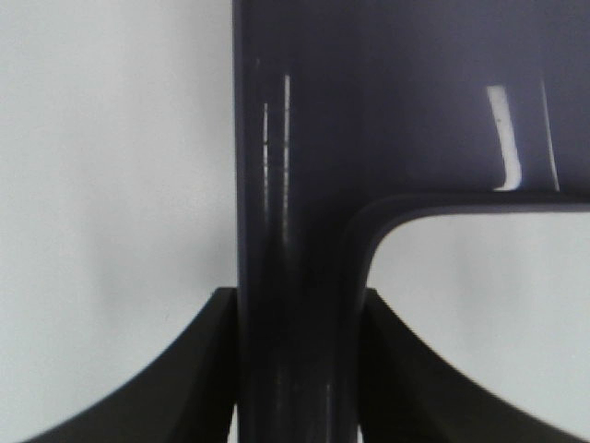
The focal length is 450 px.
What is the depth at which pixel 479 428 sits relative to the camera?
6.2cm

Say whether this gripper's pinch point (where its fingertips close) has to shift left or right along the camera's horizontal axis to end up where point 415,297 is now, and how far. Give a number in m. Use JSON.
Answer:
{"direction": "right", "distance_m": 0.051}

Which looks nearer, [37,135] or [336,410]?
[336,410]

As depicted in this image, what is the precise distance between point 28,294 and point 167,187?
0.069m

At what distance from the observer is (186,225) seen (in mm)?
182

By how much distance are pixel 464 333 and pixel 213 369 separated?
140 mm

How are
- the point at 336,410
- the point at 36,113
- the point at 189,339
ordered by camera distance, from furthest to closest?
1. the point at 36,113
2. the point at 336,410
3. the point at 189,339

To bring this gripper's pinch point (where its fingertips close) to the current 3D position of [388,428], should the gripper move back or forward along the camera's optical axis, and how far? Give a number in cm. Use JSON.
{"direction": "back", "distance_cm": 3.5}

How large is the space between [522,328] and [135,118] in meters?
0.182

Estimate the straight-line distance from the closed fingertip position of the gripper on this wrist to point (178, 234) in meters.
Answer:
0.079

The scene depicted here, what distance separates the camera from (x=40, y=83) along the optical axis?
0.570 feet

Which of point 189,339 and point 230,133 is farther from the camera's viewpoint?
point 230,133

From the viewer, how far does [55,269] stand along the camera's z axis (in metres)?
0.180

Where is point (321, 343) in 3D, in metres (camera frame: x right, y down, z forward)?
(0.008, 0.043, 0.137)

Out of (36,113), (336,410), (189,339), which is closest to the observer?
(189,339)

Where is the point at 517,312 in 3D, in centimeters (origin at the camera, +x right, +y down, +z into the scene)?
(9.6, 4.7, 19.6)

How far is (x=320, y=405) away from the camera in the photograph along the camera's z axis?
13.5 cm

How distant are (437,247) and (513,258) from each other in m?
0.033

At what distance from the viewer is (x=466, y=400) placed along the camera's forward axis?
70 mm

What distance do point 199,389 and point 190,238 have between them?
0.361 ft

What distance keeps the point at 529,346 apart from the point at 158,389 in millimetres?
178

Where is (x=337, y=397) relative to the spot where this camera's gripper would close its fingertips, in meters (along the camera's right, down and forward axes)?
(0.013, 0.026, 0.015)

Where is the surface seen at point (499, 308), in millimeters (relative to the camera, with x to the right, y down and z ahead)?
(88, 46, 195)

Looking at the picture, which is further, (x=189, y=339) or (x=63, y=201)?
(x=63, y=201)

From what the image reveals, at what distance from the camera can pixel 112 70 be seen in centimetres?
17.5

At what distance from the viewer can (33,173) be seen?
17.6 cm

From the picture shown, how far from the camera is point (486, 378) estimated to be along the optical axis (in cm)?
19.7
